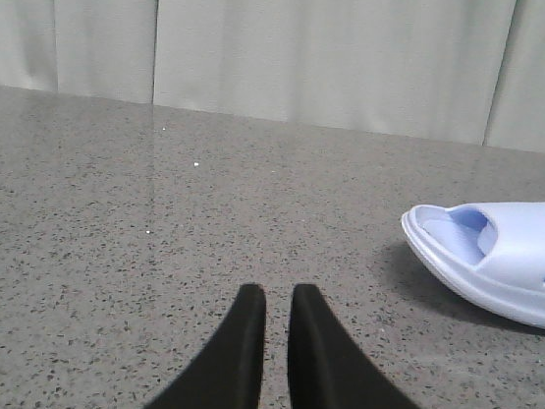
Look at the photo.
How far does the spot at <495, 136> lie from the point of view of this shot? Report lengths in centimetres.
63.0
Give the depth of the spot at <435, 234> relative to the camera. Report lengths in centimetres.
31.1
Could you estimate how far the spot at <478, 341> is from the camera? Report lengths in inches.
10.4
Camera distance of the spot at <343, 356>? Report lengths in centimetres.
8.3
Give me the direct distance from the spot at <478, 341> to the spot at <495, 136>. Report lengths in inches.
17.3
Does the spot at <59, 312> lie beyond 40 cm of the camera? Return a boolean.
False
